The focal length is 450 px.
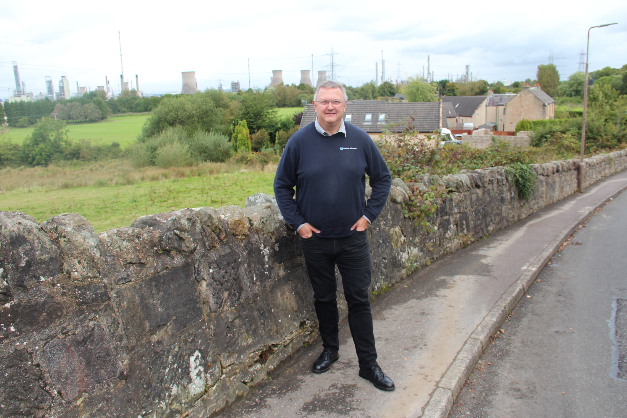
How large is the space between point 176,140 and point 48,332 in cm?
3895

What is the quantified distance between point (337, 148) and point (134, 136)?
2841 inches

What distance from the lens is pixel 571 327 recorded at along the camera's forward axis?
510 cm

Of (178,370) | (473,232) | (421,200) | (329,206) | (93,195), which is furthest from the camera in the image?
(93,195)

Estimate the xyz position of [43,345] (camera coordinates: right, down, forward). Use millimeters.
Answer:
(-1281, 650, 2127)

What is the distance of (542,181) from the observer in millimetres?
12852

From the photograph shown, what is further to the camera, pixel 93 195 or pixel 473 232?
pixel 93 195

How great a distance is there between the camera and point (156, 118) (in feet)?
171

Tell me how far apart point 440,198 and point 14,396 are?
5814 millimetres

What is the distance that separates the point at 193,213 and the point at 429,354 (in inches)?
97.2

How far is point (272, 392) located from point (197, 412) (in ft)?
2.04

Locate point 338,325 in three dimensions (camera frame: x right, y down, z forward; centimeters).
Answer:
(22, 103, 396)

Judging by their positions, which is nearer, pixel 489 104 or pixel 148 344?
pixel 148 344

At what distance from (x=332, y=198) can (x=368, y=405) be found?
1.51 meters

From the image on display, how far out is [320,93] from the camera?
11.2ft

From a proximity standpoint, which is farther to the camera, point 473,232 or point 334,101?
point 473,232

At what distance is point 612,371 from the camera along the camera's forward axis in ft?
13.3

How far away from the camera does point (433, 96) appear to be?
71.6m

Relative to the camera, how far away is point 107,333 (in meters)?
2.38

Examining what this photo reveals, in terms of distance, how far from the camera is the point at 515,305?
575 centimetres

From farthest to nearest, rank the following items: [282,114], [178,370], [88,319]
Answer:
1. [282,114]
2. [178,370]
3. [88,319]

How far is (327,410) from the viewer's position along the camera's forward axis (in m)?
3.10

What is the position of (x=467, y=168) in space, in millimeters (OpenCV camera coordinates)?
(3655, -966, 10609)
